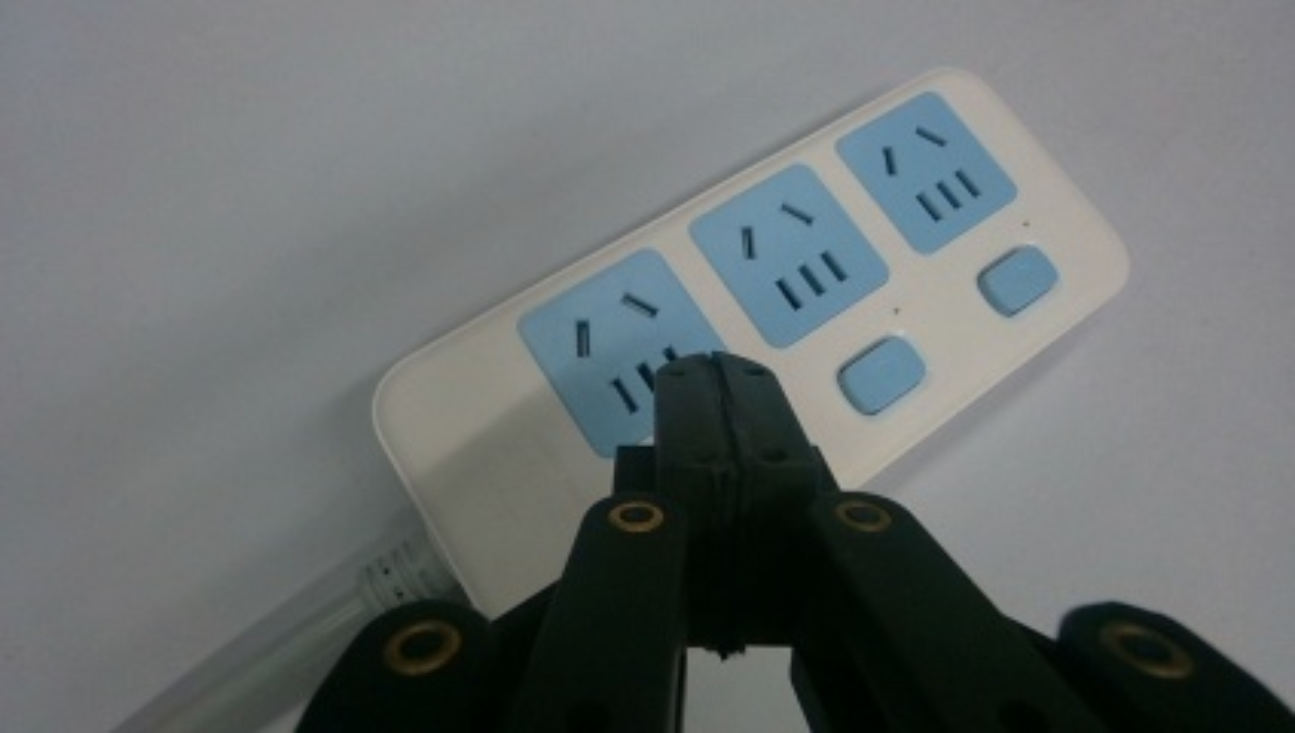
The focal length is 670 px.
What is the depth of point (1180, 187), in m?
0.200
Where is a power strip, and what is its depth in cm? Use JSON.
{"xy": [462, 413], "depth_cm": 12.8}
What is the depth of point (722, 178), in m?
0.183
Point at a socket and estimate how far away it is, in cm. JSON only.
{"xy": [621, 340], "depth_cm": 13.5}
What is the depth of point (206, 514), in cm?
14.6
